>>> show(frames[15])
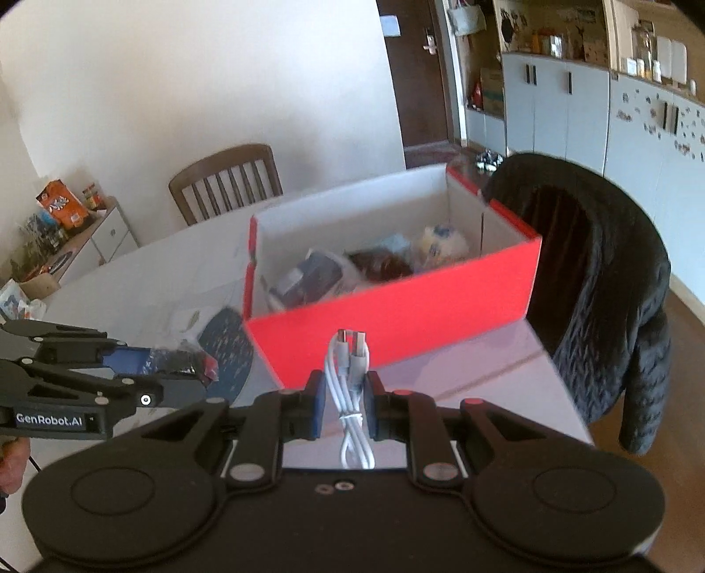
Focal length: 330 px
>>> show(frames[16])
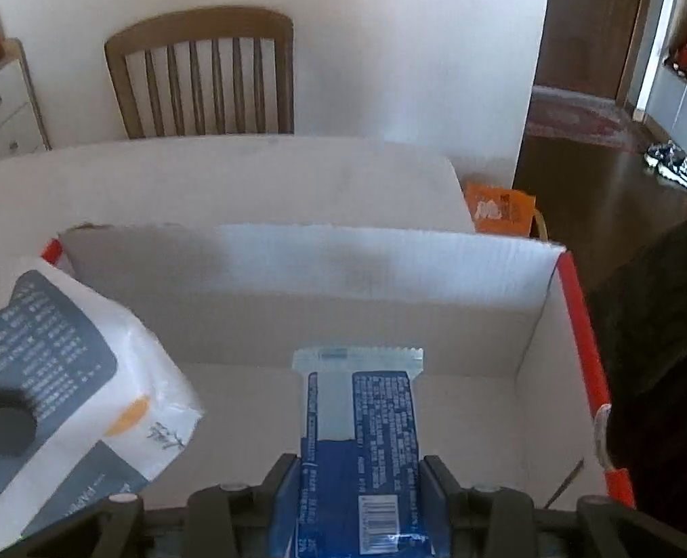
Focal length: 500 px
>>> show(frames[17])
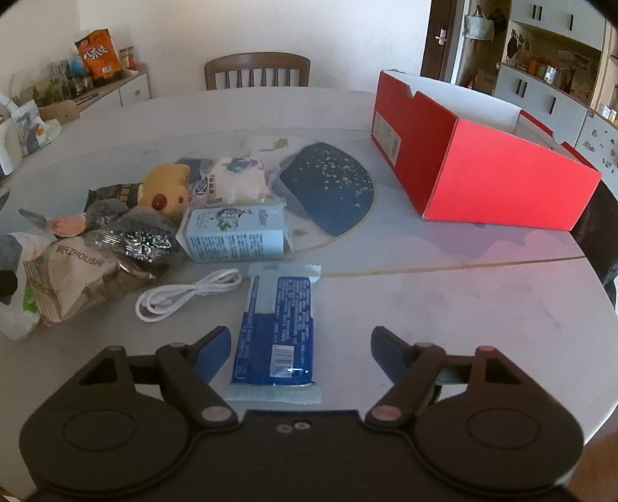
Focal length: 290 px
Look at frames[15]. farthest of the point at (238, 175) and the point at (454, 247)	the point at (238, 175)
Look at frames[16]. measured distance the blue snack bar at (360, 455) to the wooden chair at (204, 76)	117.4 cm
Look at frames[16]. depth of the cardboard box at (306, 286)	26.8 cm
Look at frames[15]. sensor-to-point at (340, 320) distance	27.5 cm
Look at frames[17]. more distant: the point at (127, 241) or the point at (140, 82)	the point at (140, 82)
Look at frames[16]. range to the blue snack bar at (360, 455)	14.3 cm
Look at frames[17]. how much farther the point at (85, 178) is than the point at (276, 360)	16.2 cm
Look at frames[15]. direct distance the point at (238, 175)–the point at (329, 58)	61.1 cm
